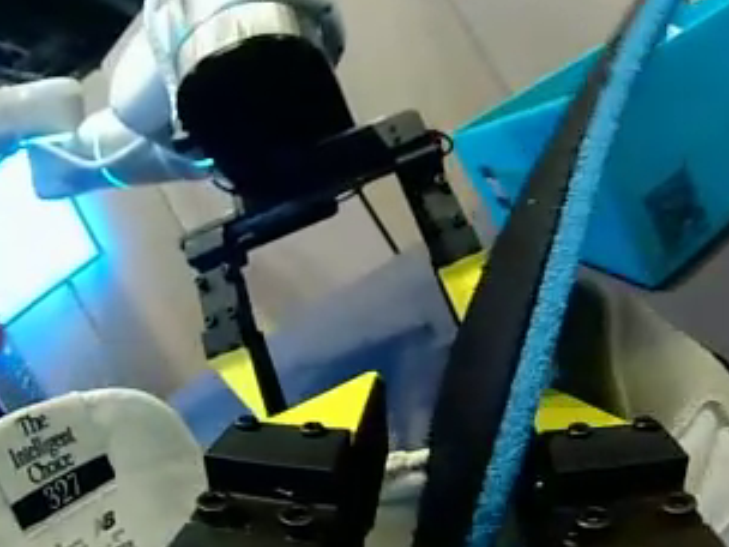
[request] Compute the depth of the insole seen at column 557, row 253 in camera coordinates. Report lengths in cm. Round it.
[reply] 6cm.
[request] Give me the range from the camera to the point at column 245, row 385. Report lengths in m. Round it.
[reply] 0.22m.
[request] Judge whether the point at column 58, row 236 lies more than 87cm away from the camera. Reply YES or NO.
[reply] YES.
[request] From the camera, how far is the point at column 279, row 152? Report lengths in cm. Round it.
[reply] 23cm.
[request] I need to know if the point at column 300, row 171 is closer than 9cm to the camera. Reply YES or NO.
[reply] NO.
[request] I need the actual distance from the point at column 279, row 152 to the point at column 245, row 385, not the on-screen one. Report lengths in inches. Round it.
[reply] 4in.
